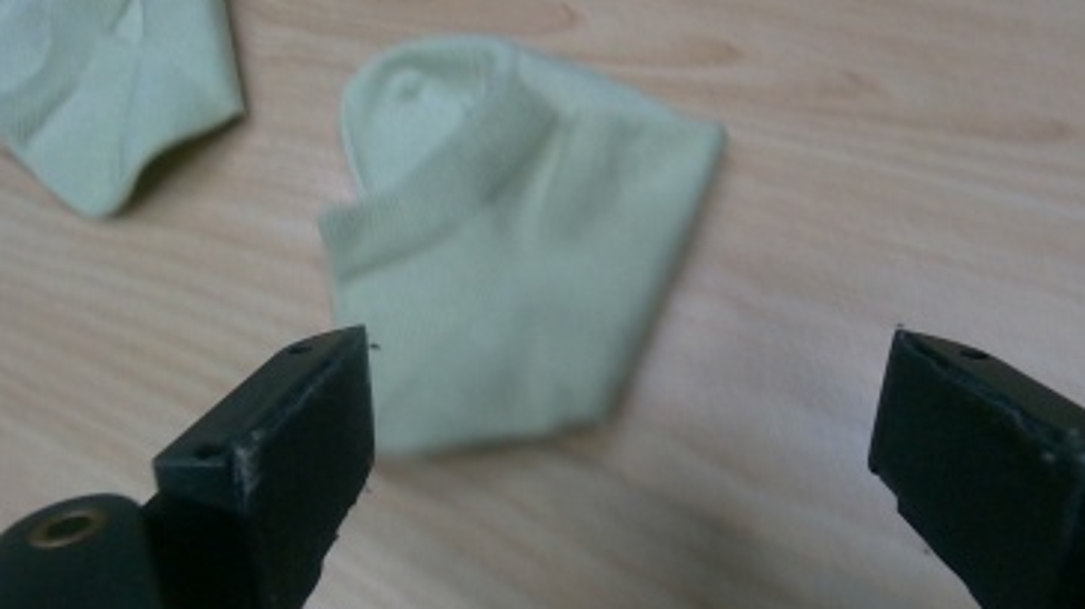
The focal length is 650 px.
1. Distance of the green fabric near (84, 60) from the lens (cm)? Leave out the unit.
20.8
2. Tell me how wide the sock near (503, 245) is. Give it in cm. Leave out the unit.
8.3
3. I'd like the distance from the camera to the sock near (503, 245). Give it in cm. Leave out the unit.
16.7
